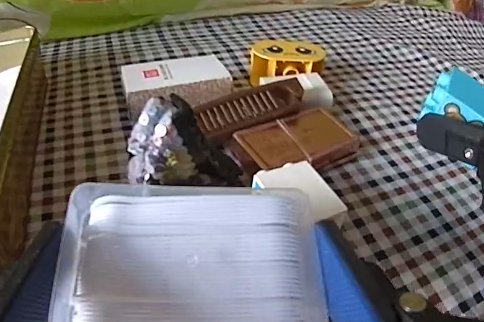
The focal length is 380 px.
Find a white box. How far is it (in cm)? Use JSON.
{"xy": [198, 80], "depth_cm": 27.3}
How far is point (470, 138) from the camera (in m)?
0.134
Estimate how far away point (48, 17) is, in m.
0.360
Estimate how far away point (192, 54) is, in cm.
35.9
